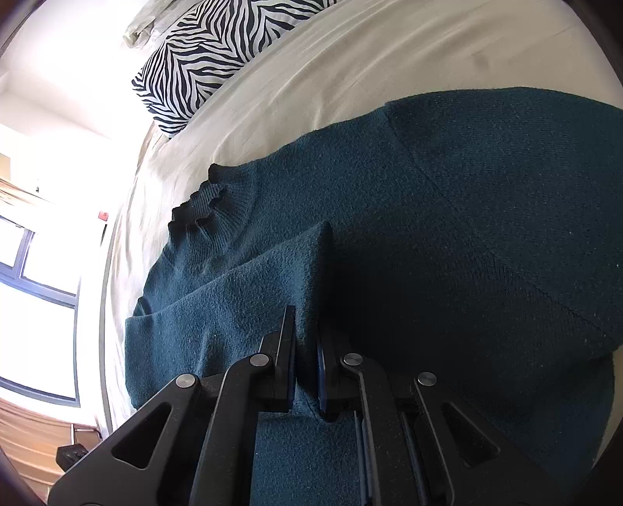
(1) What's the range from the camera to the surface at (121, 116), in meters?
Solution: Around 1.250 meters
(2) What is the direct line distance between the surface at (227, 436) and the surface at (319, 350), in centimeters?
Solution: Around 4.9 centimeters
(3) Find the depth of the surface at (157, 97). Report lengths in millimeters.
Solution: Around 446 millimeters
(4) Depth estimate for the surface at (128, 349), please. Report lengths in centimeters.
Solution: Around 26.3 centimeters
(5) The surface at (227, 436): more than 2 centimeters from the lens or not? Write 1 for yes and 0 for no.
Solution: 1
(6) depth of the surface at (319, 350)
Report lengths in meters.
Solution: Around 0.085 meters
